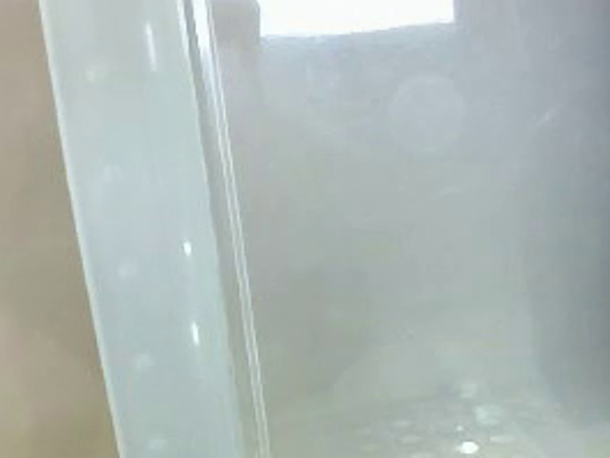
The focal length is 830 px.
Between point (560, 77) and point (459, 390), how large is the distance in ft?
0.270

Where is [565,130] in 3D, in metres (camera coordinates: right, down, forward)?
(0.064, -0.025, 0.199)

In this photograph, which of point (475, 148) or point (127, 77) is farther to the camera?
point (475, 148)

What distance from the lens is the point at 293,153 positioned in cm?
18.6

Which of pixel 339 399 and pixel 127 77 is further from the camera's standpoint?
pixel 339 399

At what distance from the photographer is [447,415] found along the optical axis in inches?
8.28

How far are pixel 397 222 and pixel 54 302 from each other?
0.081m

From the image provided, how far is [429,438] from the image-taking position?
0.211 m

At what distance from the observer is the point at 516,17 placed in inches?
7.48

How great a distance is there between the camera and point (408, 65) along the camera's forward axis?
188 mm

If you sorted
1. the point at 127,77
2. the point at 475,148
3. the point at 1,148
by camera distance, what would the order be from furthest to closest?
the point at 475,148 > the point at 1,148 > the point at 127,77

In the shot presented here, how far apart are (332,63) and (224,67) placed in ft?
0.079

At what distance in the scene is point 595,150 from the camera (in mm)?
202

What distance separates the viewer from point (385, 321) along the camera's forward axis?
200 millimetres

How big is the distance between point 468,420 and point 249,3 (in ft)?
0.386

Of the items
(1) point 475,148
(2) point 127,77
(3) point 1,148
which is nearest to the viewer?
(2) point 127,77

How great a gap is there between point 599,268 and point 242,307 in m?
0.094

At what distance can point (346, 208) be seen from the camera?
0.192 meters

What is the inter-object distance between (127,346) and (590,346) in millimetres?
158

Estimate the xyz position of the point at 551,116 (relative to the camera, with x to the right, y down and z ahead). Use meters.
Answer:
(0.060, -0.028, 0.197)

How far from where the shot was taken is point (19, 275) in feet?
0.590

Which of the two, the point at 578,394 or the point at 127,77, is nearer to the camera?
the point at 127,77

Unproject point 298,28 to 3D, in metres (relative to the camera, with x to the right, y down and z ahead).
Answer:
(-0.001, -0.044, 0.180)
